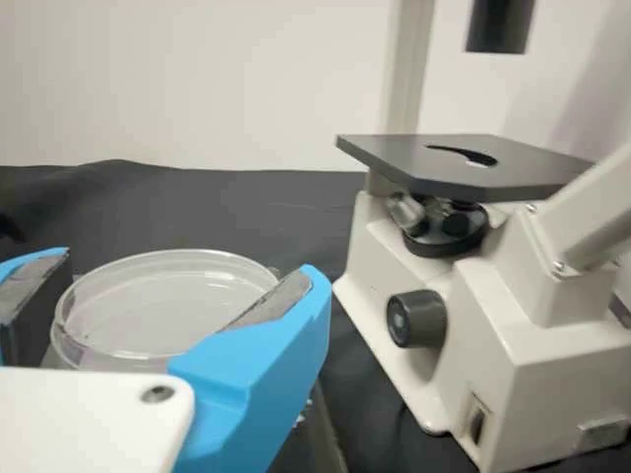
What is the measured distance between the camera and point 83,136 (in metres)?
1.199

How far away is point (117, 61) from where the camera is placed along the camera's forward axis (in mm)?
1128

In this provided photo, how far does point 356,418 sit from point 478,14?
1.127ft

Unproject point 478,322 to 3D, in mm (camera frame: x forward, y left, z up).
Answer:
(302, -114, -60)

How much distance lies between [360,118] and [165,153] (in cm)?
56.3

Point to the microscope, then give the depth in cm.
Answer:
(494, 327), 28.8 cm

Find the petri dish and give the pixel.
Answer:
(158, 307)

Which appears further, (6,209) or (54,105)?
(54,105)

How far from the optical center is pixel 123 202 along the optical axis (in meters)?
0.896

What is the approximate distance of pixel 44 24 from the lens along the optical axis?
1.080m

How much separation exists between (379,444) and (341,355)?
11.1 cm

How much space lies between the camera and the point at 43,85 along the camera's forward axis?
3.733 feet

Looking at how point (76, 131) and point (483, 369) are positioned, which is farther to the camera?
point (76, 131)

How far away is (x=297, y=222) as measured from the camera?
847mm

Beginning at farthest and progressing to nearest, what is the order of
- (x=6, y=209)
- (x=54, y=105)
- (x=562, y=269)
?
(x=54, y=105) → (x=6, y=209) → (x=562, y=269)

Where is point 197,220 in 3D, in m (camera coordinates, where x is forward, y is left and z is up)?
(0.828, 0.227, 0.031)

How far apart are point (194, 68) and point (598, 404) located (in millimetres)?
1135

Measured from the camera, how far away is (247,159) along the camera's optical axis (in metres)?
1.252

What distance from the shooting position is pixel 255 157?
1250 mm
